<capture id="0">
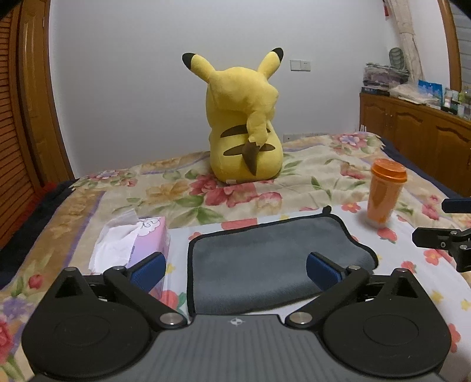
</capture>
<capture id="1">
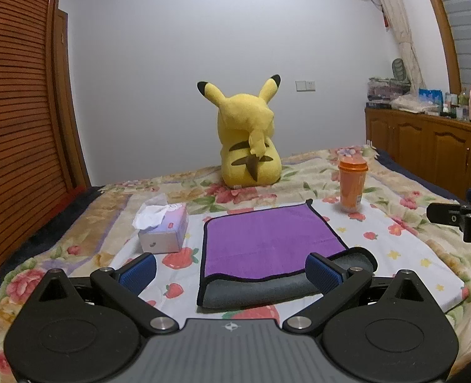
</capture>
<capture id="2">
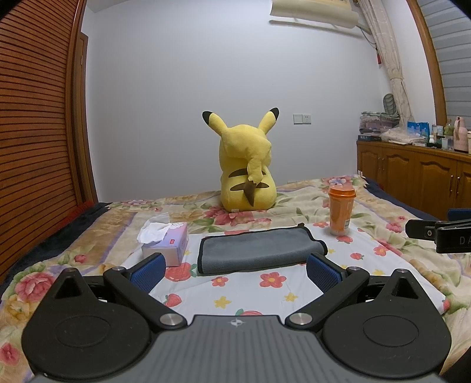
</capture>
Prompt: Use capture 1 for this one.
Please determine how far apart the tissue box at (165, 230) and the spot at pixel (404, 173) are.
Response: 1.027 meters

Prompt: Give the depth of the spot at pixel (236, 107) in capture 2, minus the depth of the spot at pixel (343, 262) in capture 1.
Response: 1.394 meters

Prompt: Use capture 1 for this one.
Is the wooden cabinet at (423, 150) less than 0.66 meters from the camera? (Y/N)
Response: N

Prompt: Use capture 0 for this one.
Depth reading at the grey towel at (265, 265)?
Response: 0.339 meters

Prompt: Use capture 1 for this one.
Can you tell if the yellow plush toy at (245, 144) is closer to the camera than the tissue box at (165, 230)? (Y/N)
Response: N

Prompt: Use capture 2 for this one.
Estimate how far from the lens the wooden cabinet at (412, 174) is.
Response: 1.210 meters

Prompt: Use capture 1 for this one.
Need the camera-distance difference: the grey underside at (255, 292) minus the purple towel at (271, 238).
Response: -0.171 meters

